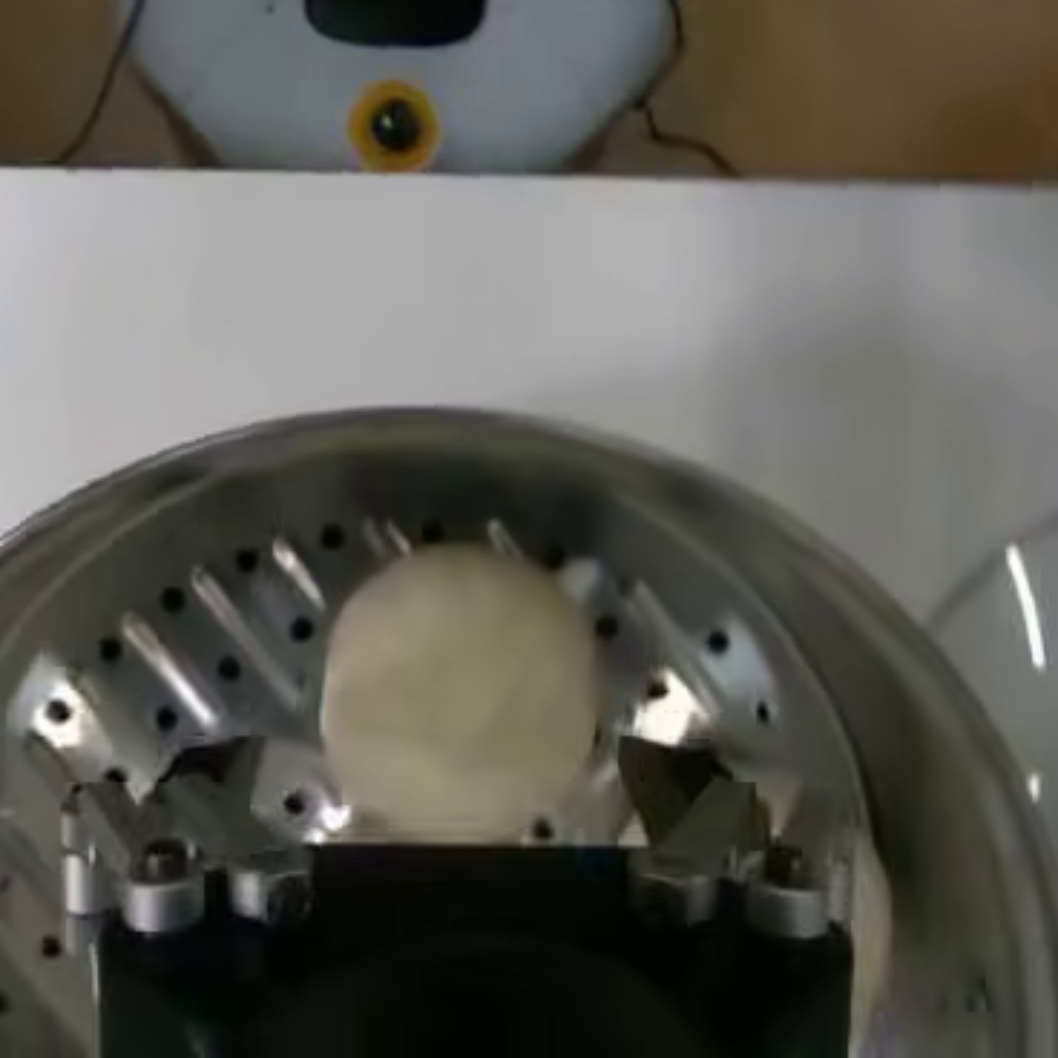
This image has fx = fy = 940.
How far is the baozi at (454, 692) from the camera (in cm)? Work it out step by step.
Actual span ≈ 6.9 cm
Edges: (323, 692), (599, 692)
Span in pixels = 599 − 323 = 276 px
Depth = focal length × actual span / span in pixels = 940 × 6.9 / 276 = 23.5 cm
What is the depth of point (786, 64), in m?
1.113
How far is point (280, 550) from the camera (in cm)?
26.1
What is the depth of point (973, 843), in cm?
21.9
